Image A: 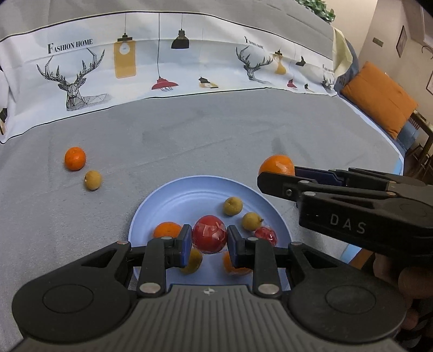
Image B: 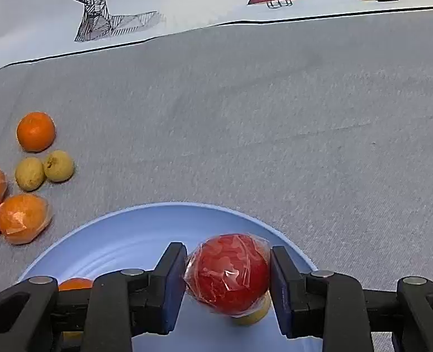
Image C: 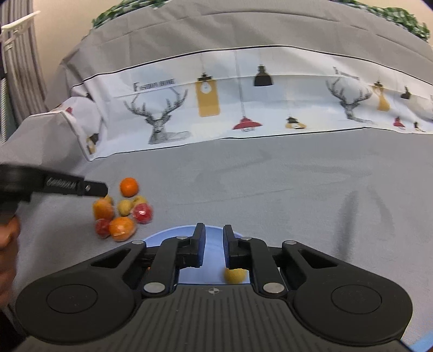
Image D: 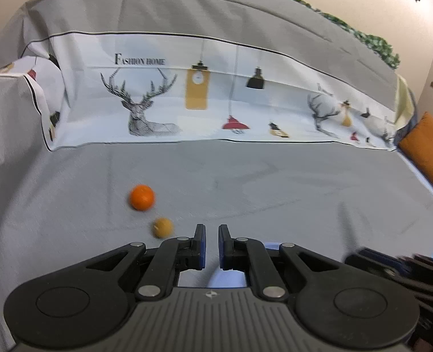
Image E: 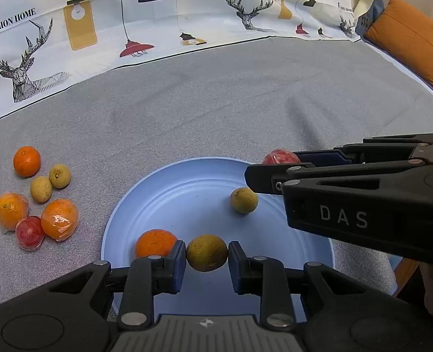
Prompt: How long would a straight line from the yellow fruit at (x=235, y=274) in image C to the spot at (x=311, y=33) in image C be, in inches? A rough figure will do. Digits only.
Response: 26

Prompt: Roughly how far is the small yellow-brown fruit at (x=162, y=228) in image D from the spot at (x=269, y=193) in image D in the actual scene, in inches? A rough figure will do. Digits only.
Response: 9

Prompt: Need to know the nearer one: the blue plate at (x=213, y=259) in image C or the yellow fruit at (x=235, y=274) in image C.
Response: yellow fruit

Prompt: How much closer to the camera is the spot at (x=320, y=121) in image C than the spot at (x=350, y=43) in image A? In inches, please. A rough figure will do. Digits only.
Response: 15

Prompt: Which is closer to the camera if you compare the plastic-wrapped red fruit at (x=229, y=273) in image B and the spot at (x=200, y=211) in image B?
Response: plastic-wrapped red fruit at (x=229, y=273) in image B

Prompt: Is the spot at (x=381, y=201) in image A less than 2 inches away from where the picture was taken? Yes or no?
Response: no

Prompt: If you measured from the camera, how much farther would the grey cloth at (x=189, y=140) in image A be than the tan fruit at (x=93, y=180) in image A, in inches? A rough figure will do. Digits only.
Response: 5

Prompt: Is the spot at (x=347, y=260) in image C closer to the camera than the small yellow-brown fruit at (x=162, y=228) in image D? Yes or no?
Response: yes

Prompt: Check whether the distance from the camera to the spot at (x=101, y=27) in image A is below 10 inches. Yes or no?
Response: no

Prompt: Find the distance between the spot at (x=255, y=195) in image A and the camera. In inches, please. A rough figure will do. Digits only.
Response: 11

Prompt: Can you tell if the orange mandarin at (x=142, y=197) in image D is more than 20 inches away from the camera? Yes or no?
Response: no

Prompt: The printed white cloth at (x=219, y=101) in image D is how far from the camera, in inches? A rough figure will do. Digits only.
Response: 22

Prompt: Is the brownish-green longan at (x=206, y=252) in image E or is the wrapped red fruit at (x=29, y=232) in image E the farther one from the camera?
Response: wrapped red fruit

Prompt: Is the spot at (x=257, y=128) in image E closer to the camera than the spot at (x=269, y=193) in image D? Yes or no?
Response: yes

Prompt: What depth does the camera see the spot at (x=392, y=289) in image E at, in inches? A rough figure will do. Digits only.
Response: 8

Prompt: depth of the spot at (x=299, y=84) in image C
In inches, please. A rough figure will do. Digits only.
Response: 20

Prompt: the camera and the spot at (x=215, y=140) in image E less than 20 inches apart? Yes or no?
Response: yes

